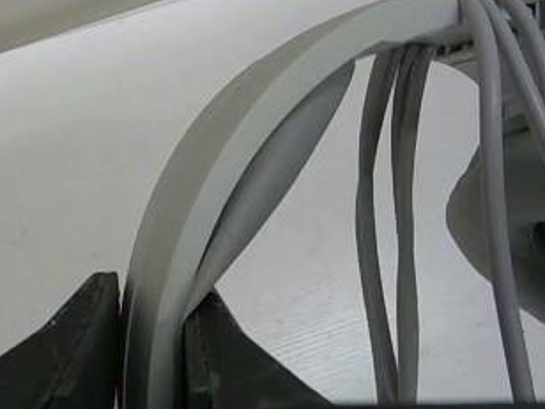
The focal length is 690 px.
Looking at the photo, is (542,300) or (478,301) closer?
(542,300)

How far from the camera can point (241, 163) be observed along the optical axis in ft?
0.419

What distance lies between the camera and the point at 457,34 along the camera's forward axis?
156 millimetres

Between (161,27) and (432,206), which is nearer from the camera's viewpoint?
(432,206)

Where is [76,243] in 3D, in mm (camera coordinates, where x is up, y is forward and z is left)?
(-30, 517, 150)

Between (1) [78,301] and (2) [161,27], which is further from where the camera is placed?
(2) [161,27]

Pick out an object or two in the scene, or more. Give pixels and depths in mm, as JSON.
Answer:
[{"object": "headband", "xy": [222, 117], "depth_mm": 136}]

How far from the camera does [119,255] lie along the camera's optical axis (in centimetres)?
51.8

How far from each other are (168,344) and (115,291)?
0.018m

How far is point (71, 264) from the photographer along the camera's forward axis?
1.671 ft

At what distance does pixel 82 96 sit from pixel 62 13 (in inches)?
3.30

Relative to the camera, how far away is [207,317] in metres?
0.113

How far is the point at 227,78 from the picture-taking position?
602mm

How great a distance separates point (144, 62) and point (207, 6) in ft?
0.284

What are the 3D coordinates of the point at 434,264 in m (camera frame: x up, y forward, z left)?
(-0.047, 0.553, -0.124)

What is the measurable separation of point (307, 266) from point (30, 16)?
319 millimetres

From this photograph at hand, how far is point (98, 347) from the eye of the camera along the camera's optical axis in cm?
10.2

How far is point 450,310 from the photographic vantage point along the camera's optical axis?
0.538 meters
